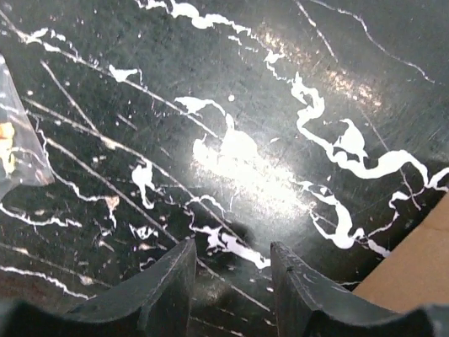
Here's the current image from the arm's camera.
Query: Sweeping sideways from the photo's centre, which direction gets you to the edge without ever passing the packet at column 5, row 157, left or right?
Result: Right.
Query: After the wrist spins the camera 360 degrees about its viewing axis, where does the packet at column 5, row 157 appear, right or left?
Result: Left.
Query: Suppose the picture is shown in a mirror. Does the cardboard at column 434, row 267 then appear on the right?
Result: No.
